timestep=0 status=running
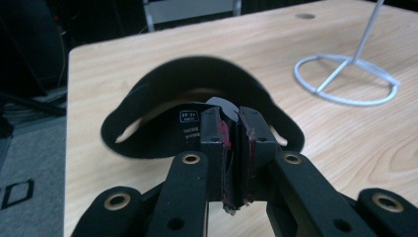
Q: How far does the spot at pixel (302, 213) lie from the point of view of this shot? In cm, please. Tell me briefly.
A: The spot at pixel (302, 213) sits 5.3 cm from the camera.
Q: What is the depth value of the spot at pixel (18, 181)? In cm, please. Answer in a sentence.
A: The depth at the spot at pixel (18, 181) is 91.9 cm.
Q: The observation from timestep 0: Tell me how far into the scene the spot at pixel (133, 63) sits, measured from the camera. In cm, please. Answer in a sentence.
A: The spot at pixel (133, 63) lies at roughly 37.2 cm from the camera.
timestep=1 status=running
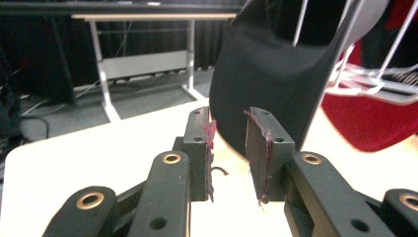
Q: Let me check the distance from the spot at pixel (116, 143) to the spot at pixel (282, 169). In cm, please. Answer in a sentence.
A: The actual distance between the spot at pixel (116, 143) and the spot at pixel (282, 169) is close to 40.7 cm.
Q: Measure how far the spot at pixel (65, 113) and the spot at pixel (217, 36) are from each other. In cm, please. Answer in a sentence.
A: The spot at pixel (217, 36) lies at a distance from the spot at pixel (65, 113) of about 171.2 cm.
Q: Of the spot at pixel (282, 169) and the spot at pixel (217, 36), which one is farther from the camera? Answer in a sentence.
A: When the spot at pixel (217, 36) and the spot at pixel (282, 169) are compared by camera distance, the farther is the spot at pixel (217, 36).
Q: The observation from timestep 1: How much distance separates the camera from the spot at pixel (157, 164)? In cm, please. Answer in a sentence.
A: The spot at pixel (157, 164) has a depth from the camera of 6.8 cm.
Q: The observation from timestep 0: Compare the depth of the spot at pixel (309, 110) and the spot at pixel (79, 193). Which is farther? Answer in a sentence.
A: Depth comparison of the spot at pixel (309, 110) and the spot at pixel (79, 193): the farther is the spot at pixel (309, 110).
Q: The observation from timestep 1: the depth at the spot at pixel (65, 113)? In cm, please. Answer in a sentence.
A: Measured from the camera, the spot at pixel (65, 113) is 160.2 cm away.
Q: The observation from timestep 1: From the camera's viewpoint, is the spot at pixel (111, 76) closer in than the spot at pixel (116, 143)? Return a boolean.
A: false
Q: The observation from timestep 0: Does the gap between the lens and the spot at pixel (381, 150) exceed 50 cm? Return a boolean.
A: false
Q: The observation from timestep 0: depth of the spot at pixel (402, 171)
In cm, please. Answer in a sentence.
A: Judging by eye, the spot at pixel (402, 171) is 19.8 cm from the camera.
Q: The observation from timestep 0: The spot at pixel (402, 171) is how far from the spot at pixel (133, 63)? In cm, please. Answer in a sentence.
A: The direct distance between the spot at pixel (133, 63) and the spot at pixel (402, 171) works out to 38.5 cm.
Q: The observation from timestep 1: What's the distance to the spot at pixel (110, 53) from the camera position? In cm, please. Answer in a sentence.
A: Relative to the camera, the spot at pixel (110, 53) sits at a depth of 181.7 cm.
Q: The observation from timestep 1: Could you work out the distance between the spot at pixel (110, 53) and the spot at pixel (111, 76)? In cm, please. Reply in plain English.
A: Straight-line distance, the spot at pixel (110, 53) to the spot at pixel (111, 76): 33.3 cm.
